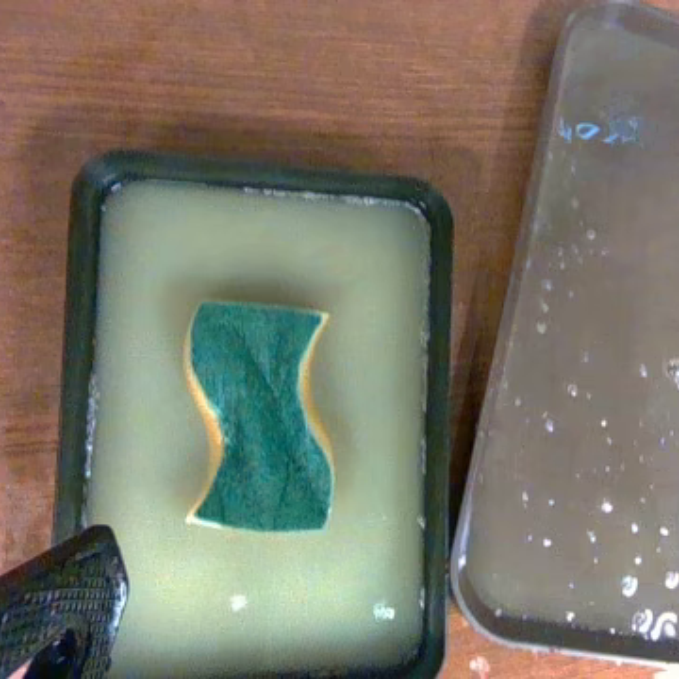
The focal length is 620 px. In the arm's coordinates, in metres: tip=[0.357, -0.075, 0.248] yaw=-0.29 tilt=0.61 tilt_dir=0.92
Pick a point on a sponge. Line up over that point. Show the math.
Sponge: at (249, 340)
Spot straight below the gripper: (322, 450)
Gap right in the image: about -0.038 m
Gap up in the image: about 0.055 m
Image right, in the arm's axes = (cos(yaw), sin(yaw)) = (cos(-0.29), sin(-0.29)) = (0.958, -0.286)
Image up, in the arm's axes = (-sin(yaw), cos(yaw)) = (0.286, 0.958)
Move = gap right * image right + gap up * image up = -0.038 * (0.958, -0.286) + 0.055 * (0.286, 0.958) = (-0.021, 0.064) m
Target = tip + move = (0.357, -0.075) + (-0.021, 0.064) = (0.336, -0.011) m
Length of the move = sqrt((-0.021)^2 + 0.064^2) = 0.067 m
Lined up before the move (within 0.02 m)? 0.067 >= 0.02, so no
